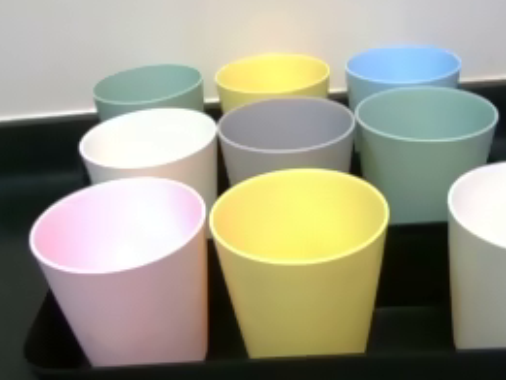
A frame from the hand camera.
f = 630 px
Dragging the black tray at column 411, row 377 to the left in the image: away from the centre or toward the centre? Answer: toward the centre
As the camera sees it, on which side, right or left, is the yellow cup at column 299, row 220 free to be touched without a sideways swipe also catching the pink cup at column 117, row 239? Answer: right
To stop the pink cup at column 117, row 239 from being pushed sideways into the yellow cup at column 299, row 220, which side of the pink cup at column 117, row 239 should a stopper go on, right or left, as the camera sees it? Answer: right
